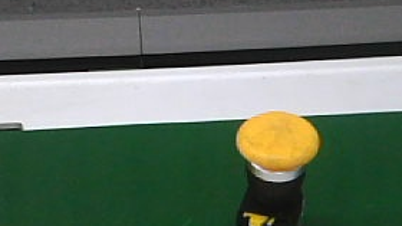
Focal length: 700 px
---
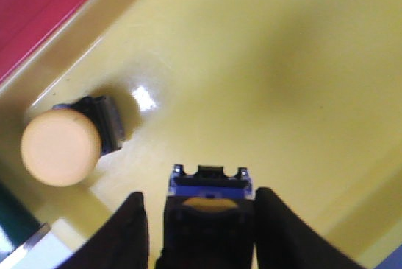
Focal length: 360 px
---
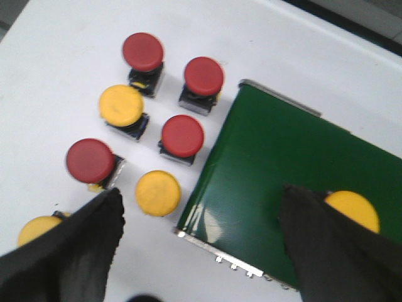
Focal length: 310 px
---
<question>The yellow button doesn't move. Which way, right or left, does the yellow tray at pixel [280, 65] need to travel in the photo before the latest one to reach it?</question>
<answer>left</answer>
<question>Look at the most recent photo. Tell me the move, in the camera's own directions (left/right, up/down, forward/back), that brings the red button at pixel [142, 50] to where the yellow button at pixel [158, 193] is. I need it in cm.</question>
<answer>1.8 cm to the right; 12.5 cm down; 2.6 cm back</answer>
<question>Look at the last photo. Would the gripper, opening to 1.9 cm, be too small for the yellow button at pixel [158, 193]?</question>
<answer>yep</answer>
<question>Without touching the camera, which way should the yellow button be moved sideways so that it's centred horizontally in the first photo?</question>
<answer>left</answer>
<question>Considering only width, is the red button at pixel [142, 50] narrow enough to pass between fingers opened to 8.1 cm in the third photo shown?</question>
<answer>yep</answer>
